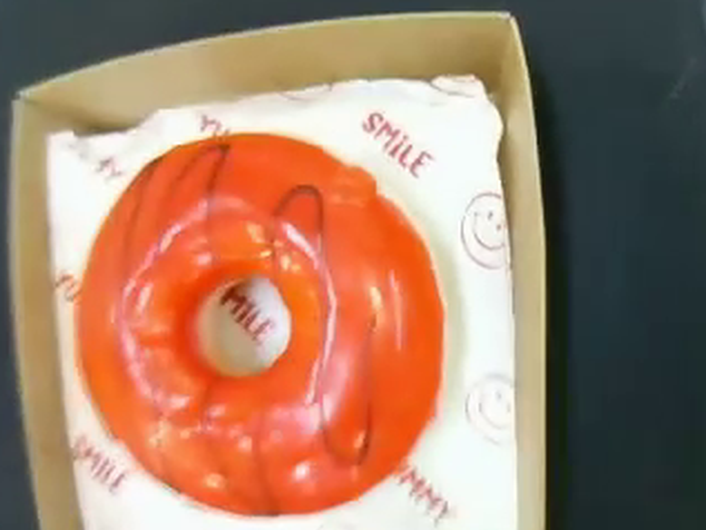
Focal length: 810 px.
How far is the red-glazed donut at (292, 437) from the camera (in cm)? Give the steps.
Real size ≈ 8.9 cm
Edge pixels: (260, 134), (260, 513)
Size in pixels = 513 - 134 = 379 px
Distance = focal length · real size / size in pixels = 810 · 8.9 / 379 = 19.0 cm
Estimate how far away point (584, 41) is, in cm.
19.2
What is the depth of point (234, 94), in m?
0.193
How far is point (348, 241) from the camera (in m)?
0.171
